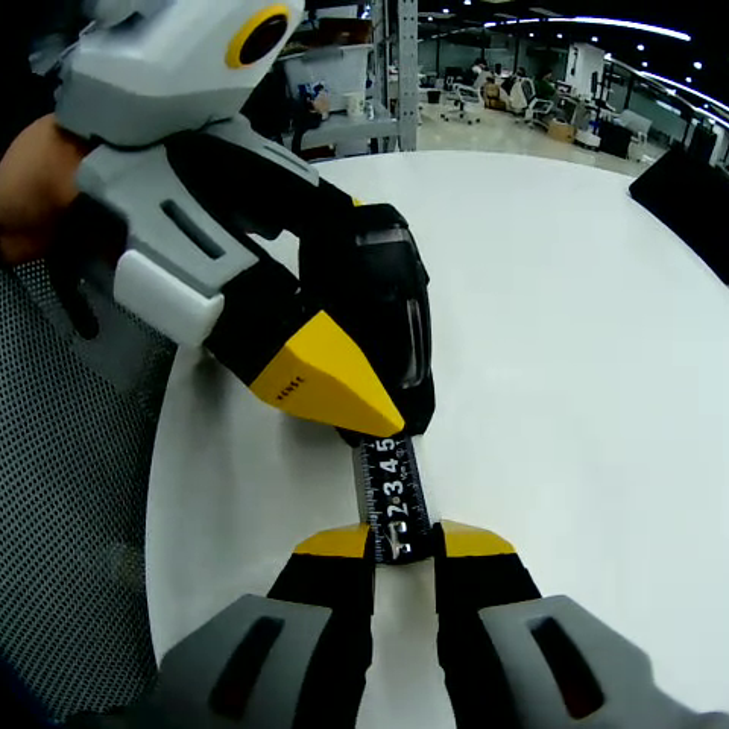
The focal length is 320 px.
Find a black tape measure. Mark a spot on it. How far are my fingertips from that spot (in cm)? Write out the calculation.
Where the fingertips would meet: at (405, 520), depth ≈ 12.5 cm
Black tape measure: at (388, 470), depth ≈ 12.4 cm
Forward = object depth - fingertip depth = 12.4 - 12.5 = -0.1 cm
Right of the fingertips ≈ -0.7 cm
Down from the fingertips ≈ -2.4 cm
Straight-line distance = √(forward² + right² + down²) = √((-0.1)² + (-0.7)² + (-2.4)²) = 2.5 cm
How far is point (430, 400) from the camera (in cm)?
13.3
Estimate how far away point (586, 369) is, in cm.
16.6
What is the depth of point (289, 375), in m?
0.089
